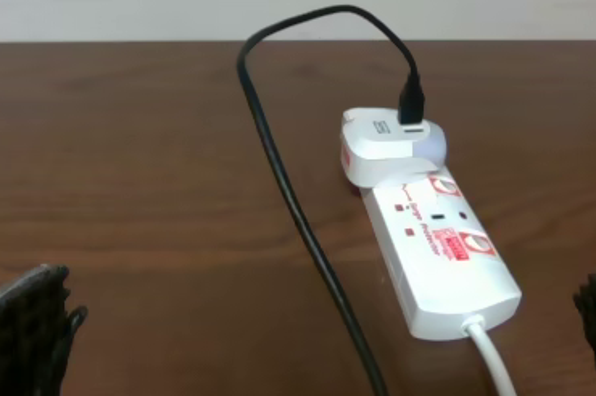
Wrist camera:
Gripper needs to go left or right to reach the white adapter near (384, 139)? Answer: right
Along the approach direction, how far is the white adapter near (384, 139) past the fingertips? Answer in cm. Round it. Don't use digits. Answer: twenty-four centimetres
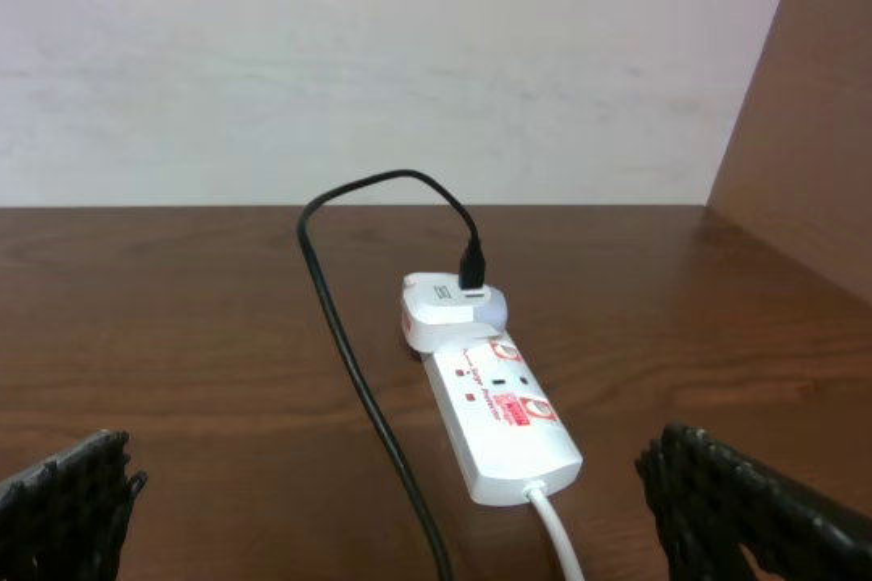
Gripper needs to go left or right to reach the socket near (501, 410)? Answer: right
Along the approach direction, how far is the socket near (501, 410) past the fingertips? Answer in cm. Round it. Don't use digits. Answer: eighteen centimetres
